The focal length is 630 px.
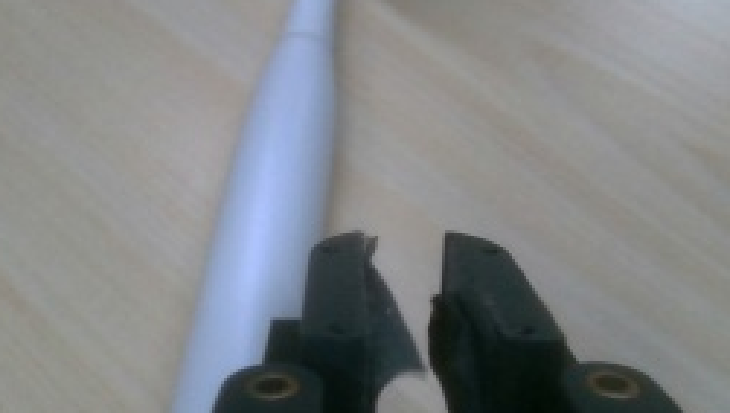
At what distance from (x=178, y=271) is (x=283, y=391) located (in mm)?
95

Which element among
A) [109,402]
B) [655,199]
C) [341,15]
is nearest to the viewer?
[109,402]

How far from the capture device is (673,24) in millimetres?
193

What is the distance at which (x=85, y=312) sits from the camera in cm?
15.1

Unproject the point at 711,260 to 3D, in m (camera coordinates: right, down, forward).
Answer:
(0.086, 0.013, 0.158)

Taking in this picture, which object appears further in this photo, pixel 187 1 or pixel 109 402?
pixel 187 1

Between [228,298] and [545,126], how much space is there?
0.10m

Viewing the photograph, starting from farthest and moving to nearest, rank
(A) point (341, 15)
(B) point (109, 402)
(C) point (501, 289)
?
(A) point (341, 15)
(B) point (109, 402)
(C) point (501, 289)

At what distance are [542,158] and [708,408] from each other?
72 mm

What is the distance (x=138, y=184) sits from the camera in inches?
6.62

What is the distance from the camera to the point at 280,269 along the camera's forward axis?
0.14 m

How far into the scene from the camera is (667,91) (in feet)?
0.60

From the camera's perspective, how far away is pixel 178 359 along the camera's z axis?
146 mm

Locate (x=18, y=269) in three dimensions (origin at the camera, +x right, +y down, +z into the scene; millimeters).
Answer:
(-88, 16, 157)

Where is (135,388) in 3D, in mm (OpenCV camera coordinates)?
(-53, 42, 143)

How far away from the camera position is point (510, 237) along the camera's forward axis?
161 millimetres

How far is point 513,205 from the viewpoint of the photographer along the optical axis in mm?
165

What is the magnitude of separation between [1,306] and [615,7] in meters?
0.19

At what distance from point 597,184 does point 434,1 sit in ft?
0.25

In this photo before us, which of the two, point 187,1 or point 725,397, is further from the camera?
point 187,1

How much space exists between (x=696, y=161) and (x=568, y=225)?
0.04m

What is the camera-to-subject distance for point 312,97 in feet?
0.55
